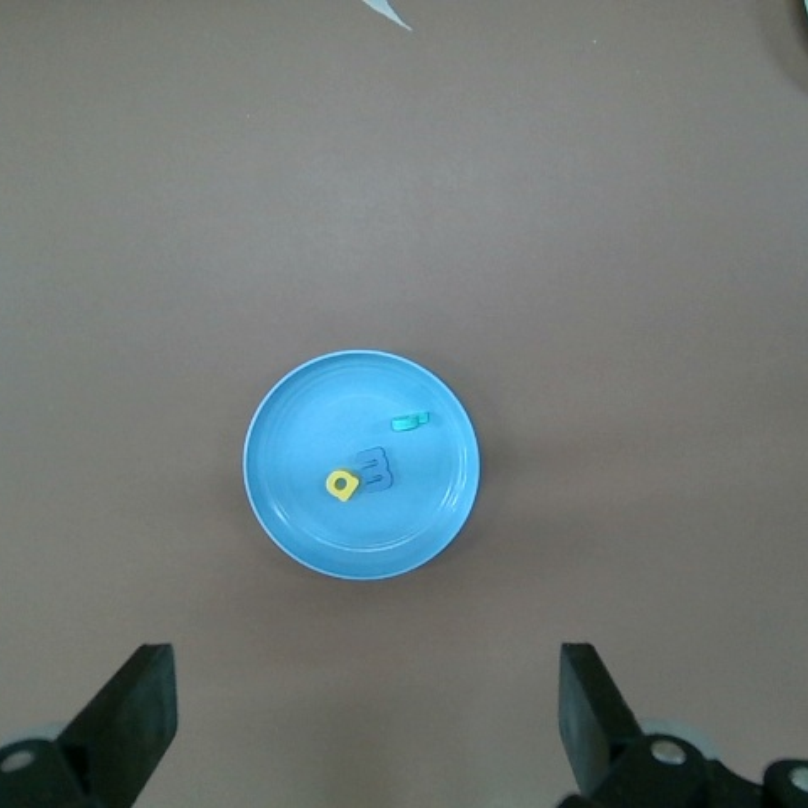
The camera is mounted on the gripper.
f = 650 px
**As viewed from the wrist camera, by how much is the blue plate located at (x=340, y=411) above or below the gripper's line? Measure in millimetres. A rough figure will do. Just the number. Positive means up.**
27

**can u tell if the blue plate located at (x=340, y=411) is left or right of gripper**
left

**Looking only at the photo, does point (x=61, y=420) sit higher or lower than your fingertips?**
higher

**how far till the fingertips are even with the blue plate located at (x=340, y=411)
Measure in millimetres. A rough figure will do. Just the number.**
397

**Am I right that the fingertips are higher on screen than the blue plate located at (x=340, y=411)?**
no

